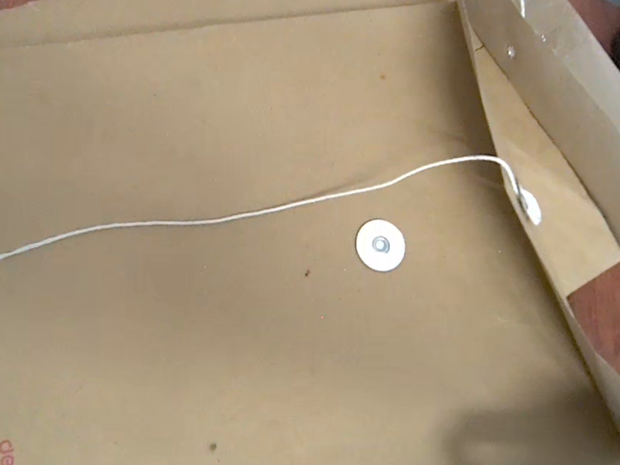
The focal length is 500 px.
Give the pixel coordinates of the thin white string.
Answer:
(176, 223)

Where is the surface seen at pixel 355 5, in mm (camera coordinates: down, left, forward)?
(-128, -27, 310)

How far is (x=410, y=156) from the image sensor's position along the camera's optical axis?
0.28 metres

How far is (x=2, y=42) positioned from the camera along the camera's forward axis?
24.6 centimetres

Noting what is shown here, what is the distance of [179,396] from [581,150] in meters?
0.25

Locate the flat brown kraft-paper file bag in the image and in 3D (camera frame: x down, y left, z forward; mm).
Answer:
[188, 337], at (44, 54, 219)

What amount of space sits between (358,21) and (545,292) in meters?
0.18

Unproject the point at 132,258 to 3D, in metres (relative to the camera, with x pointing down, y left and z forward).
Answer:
(0.012, 0.080, 0.225)

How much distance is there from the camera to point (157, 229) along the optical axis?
0.23 m

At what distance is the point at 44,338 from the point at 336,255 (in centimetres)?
13.5

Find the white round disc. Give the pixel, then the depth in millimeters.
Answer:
(380, 244), 255 millimeters

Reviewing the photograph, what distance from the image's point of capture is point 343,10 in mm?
301

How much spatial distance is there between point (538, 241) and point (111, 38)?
242 millimetres

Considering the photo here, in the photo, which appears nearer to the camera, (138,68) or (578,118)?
(138,68)

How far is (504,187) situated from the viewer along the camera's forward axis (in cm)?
28.1

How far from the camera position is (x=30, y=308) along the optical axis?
0.21 meters

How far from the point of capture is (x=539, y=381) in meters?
0.24

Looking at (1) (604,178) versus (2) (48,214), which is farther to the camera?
(1) (604,178)

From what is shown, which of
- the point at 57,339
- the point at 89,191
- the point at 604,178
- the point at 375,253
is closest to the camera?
the point at 57,339

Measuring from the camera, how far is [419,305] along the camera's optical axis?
0.25m
